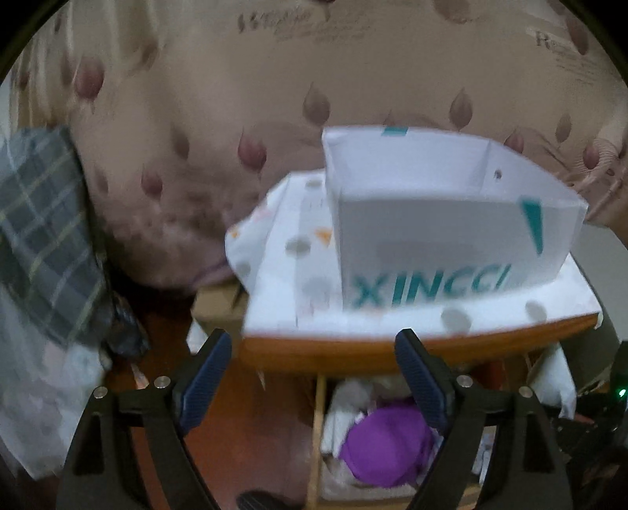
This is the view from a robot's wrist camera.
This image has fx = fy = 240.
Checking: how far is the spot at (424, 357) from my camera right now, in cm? around 8.5 cm
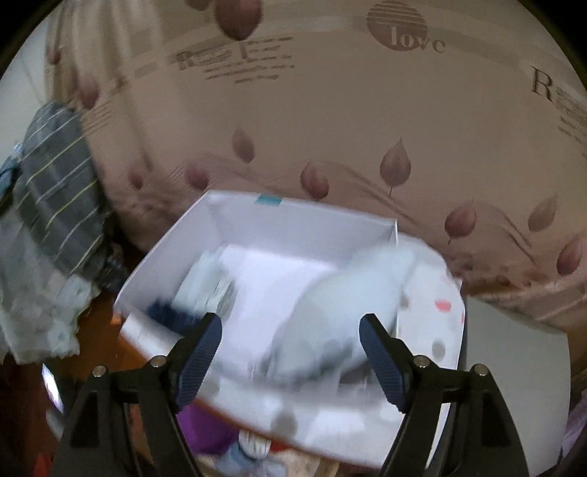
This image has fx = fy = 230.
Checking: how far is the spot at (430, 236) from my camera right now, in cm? around 38.9 cm
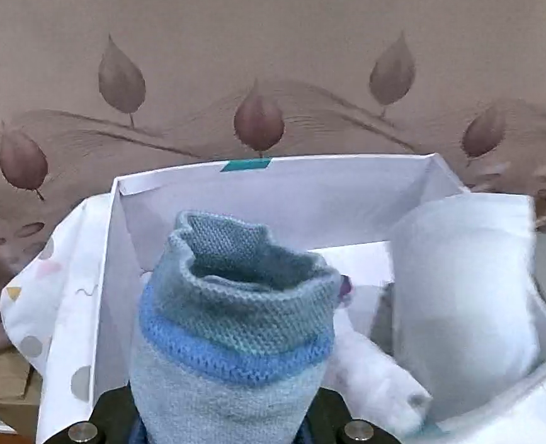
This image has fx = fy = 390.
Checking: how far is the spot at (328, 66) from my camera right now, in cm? around 39.2 cm
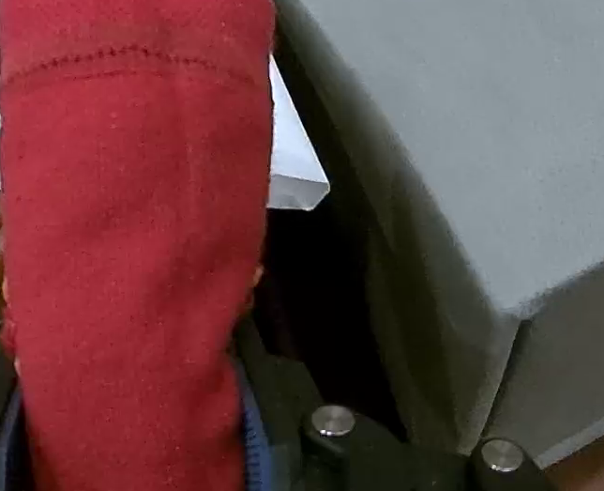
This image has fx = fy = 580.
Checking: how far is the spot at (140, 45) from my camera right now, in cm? around 8.2 cm
